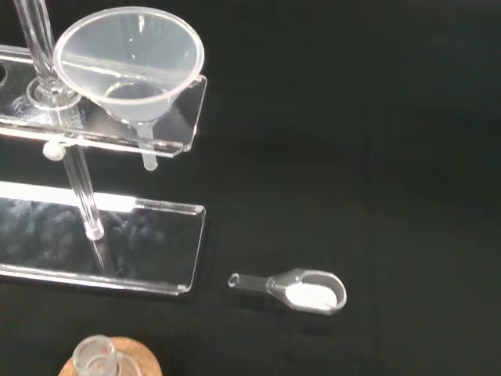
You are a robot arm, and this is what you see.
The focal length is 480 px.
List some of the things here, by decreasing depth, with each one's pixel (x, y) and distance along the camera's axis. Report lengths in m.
clear acrylic rack: [80, 236]; 0.459 m
clear glass scoop: [315, 291]; 0.434 m
white powder: [300, 294]; 0.432 m
round cork coaster: [149, 365]; 0.362 m
clear plastic funnel: [133, 63]; 0.328 m
clear glass flask: [96, 355]; 0.315 m
clear glass tube: [33, 14]; 0.281 m

